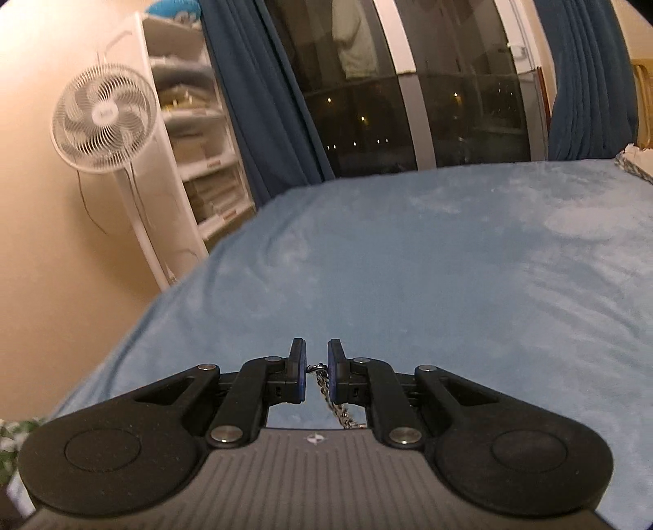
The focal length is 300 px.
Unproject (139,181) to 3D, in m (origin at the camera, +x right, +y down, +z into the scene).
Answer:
(-0.643, -0.337, 0.934)

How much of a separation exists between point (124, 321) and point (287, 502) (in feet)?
3.753

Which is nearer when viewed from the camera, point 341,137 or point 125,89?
point 125,89

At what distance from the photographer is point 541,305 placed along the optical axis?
0.332m

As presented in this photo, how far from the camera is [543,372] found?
9.65 inches

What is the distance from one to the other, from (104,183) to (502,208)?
1252 mm

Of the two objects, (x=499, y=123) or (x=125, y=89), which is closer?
(x=125, y=89)

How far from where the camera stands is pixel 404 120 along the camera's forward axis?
122.8 cm

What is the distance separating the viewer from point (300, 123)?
123.1 centimetres

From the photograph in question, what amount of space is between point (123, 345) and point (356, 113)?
1.299m

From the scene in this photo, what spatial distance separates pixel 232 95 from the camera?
3.793 feet

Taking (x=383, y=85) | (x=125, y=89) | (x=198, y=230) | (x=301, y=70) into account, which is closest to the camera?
(x=125, y=89)

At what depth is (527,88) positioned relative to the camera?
100.0 cm

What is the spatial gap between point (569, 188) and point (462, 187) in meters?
0.400

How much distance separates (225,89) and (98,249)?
0.875m

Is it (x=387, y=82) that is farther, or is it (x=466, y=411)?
(x=387, y=82)

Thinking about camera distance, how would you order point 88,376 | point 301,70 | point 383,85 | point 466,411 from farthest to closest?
point 301,70 → point 383,85 → point 88,376 → point 466,411

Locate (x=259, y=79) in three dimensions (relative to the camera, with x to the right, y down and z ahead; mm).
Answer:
(-249, -836, 1096)

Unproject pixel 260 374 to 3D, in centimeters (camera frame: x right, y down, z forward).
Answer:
(-1.7, 3.0, 8.7)

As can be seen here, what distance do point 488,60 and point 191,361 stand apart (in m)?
1.631

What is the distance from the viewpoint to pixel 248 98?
116.0cm

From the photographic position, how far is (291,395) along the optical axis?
9.2cm

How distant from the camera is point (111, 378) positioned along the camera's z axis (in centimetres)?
38.7
